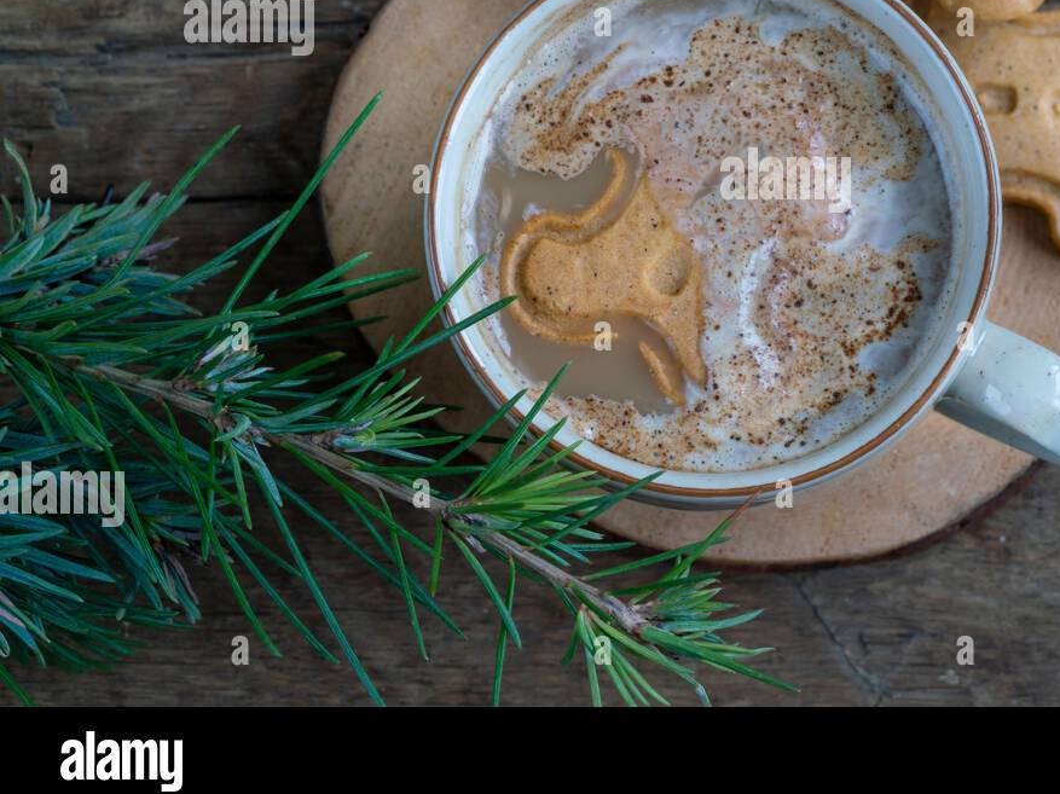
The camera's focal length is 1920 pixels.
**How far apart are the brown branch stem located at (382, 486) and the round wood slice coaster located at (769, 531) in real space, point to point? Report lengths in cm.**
8.2

